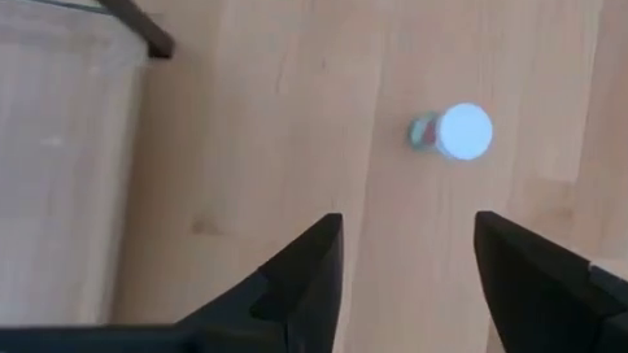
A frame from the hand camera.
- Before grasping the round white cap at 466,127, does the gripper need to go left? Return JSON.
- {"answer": false}
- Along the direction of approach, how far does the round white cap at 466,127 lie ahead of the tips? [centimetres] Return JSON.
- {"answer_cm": 9.4}
